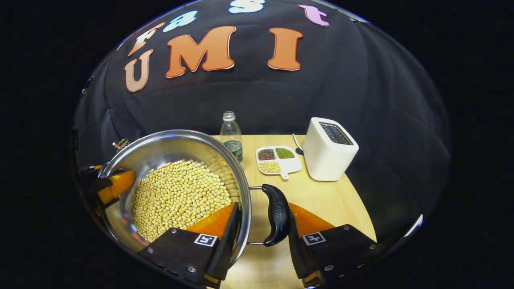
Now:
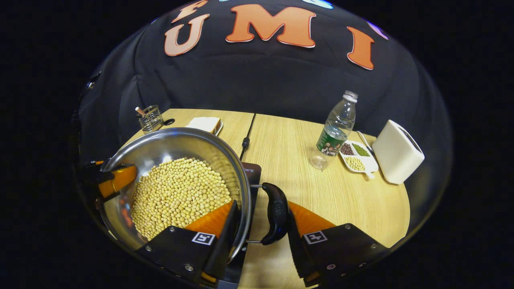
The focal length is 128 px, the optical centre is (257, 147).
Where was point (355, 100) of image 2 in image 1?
[231, 118]
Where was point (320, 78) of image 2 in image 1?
[245, 93]
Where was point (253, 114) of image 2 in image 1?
hidden
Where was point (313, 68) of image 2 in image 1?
[236, 86]
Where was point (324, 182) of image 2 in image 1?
hidden
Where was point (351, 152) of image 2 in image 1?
[272, 157]
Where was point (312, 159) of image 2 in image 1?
hidden
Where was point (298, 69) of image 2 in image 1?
[223, 91]
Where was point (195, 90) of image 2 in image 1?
[153, 120]
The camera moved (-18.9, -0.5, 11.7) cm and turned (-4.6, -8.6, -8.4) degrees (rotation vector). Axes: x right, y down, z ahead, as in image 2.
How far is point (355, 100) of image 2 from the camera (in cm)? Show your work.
In image 1: (231, 118)
Lens distortion: too large to triangulate
Depth by eye ≈ 17.6 cm
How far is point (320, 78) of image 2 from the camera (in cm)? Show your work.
In image 1: (245, 93)
Lens distortion: too large to triangulate
Depth by eye ≈ 40.7 cm
